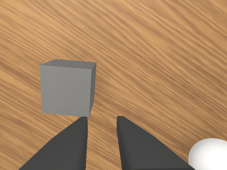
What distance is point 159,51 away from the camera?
0.17m

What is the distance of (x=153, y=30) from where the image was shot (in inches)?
6.69

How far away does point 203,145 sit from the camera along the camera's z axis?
17.3 cm

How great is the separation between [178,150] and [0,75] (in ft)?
0.67

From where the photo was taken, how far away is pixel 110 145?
0.20 meters

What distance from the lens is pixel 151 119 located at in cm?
19.1

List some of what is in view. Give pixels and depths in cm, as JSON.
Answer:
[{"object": "cube", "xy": [67, 87], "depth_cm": 14.2}, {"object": "bulb", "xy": [217, 160], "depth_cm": 15.9}]

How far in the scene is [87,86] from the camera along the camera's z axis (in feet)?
0.47

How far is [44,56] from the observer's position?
175 millimetres

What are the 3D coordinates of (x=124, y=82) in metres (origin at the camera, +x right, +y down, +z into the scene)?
(0.010, -0.002, 0.182)

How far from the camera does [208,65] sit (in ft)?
0.58

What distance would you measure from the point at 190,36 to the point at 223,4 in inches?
1.34

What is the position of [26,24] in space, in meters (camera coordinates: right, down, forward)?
(-0.080, -0.055, 0.168)

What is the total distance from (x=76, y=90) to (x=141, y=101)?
7.3 centimetres

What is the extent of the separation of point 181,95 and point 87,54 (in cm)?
10.0
